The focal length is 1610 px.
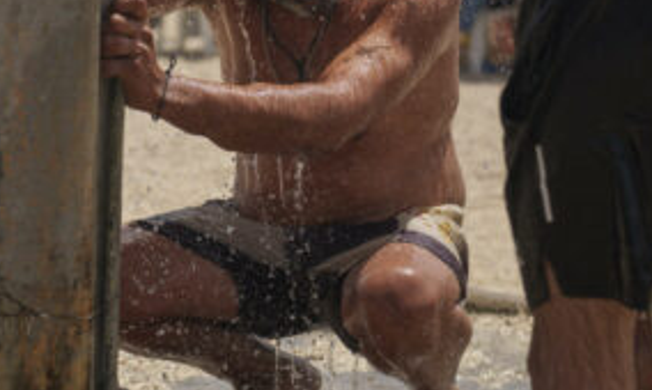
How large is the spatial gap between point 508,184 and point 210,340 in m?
1.24

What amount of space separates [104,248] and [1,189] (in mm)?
225

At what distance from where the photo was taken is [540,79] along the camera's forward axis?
2295 millimetres

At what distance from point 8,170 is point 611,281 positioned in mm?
955

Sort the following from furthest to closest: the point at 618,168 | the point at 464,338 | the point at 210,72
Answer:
the point at 210,72 → the point at 464,338 → the point at 618,168

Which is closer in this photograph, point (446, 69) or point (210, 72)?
point (446, 69)

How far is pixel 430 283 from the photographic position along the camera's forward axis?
316 centimetres

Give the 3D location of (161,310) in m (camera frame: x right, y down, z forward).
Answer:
(-0.34, 0.24, 3.36)

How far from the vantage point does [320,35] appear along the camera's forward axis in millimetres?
3499

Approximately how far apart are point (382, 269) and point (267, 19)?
700 millimetres

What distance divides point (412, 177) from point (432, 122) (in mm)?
134

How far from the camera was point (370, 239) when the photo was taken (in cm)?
341

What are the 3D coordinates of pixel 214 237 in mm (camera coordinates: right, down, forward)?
(-242, 92, 3508)

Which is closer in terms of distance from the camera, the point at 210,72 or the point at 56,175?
the point at 56,175

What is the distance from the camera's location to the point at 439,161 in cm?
359

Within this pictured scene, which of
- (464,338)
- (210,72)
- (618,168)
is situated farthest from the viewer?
(210,72)

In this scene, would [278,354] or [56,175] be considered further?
[278,354]

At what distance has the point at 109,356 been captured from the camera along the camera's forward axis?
2760 mm

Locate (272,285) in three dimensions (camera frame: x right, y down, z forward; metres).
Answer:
(-0.12, 0.19, 3.48)

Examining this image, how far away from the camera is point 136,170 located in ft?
26.3

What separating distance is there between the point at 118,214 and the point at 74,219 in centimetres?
12

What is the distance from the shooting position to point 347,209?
11.5ft

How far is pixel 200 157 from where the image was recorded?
853 centimetres
